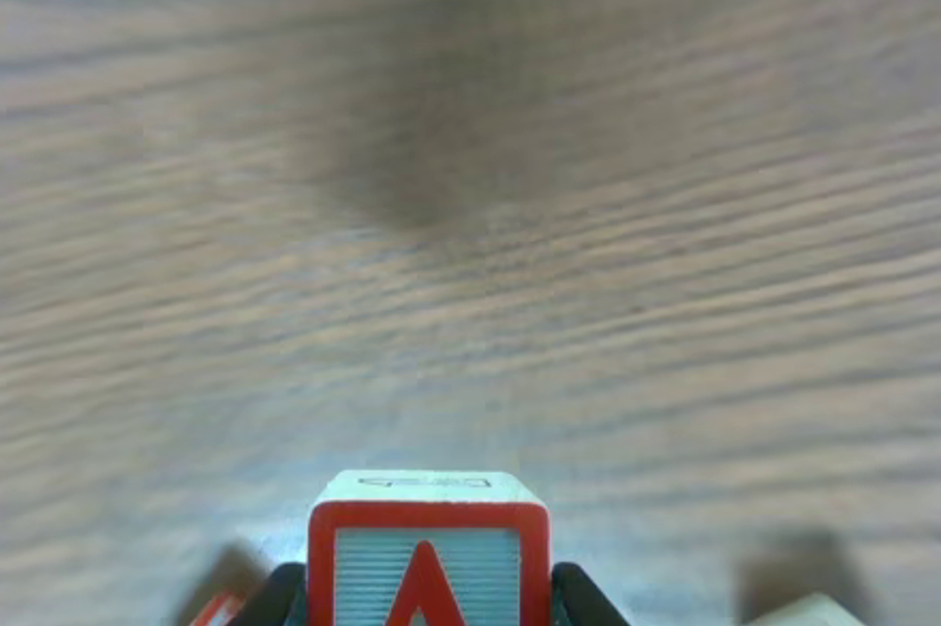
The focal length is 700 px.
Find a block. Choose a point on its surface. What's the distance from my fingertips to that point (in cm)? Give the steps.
Where the fingertips would meet: at (415, 598), depth ≈ 9.5 cm
Block: at (428, 541), depth ≈ 8.4 cm
Ahead = object depth - fingertip depth = 8.4 - 9.5 = -1.1 cm
Right of the fingertips ≈ 0.2 cm
Down from the fingertips ≈ -1.1 cm
Distance = sqrt(ahead^2 + right^2 + down^2) = sqrt((-1.1)^2 + 0.2^2 + (-1.1)^2) = 1.6 cm
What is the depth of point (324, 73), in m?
0.202
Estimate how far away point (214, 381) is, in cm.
20.9
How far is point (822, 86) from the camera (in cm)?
19.5
